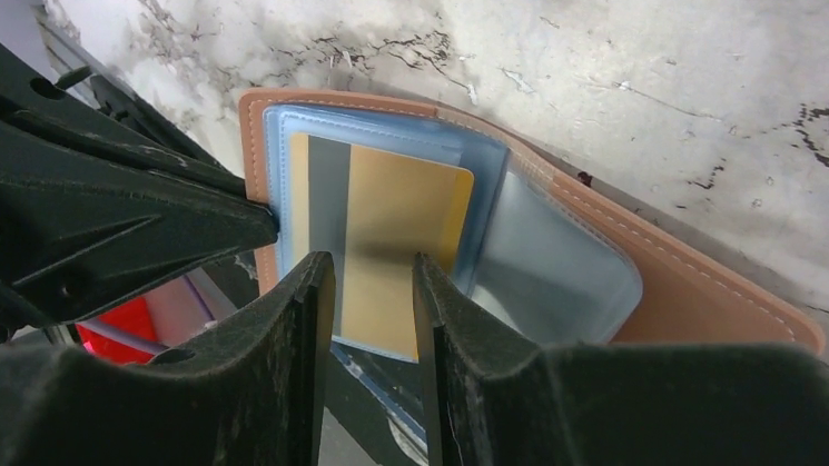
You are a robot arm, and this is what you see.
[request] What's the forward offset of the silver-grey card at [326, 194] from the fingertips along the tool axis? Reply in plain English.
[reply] The silver-grey card at [326, 194]: 0.6in.
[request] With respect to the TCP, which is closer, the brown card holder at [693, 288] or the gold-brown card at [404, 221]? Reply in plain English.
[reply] The gold-brown card.
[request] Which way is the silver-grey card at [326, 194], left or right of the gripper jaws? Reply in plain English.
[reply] I'd say left.
